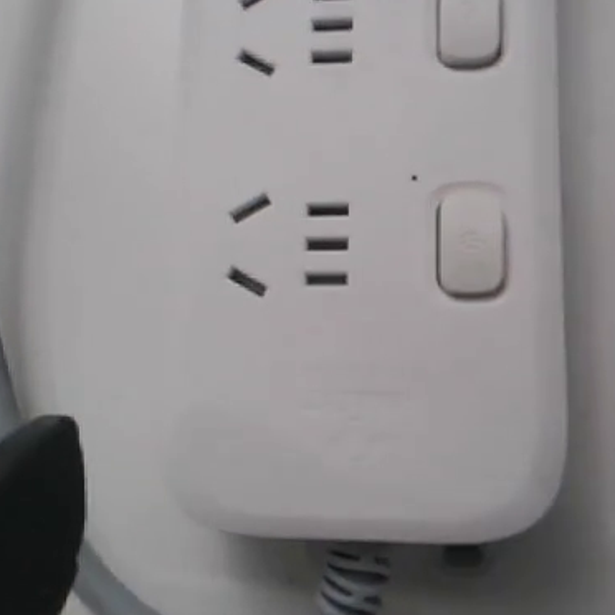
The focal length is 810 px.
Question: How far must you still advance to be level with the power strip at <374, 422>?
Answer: approximately 1.6 cm

